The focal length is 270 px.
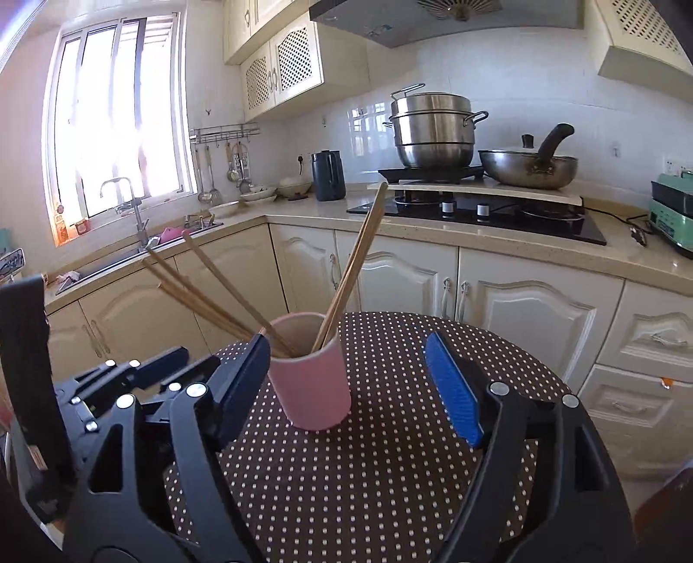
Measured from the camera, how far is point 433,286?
66.2 centimetres

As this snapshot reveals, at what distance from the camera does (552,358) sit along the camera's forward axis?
476mm

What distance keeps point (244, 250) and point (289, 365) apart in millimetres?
925

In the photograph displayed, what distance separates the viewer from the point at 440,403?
26.5 centimetres

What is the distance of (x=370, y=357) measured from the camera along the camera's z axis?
1.178 feet

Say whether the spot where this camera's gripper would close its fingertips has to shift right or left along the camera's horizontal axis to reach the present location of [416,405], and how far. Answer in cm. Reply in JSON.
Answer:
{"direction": "right", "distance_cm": 7.6}

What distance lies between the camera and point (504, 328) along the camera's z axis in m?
0.553

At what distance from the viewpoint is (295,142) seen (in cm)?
165.5

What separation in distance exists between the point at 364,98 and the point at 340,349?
134.5cm

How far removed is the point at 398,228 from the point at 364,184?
0.823 m

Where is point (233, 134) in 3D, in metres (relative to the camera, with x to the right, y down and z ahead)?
(-0.711, -0.812, 1.396)

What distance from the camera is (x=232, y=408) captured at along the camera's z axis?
74 millimetres

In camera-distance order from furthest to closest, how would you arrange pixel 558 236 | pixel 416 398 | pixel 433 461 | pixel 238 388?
pixel 558 236 → pixel 416 398 → pixel 433 461 → pixel 238 388

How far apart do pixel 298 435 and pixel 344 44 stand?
142.8 cm

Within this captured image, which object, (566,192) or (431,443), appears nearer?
(431,443)

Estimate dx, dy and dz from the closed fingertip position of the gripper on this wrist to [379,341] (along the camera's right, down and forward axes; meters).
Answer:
(0.045, 0.075, 0.262)

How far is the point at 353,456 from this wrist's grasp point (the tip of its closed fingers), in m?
0.178

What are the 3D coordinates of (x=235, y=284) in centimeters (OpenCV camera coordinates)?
(-46.8, 7.3, 104.1)

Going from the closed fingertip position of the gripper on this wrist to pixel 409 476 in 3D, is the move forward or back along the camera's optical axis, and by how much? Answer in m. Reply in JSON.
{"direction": "forward", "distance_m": 0.059}

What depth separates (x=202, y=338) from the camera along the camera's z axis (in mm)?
950

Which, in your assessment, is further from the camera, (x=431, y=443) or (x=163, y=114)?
(x=163, y=114)

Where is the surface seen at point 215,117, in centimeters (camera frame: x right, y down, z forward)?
(-80.0, -89.9, 128.6)

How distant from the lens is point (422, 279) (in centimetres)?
68.0

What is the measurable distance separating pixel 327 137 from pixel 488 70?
99.8cm

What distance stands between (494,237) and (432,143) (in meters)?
0.379

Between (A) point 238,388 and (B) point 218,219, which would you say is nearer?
(A) point 238,388

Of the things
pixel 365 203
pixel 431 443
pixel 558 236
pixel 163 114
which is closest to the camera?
pixel 431 443
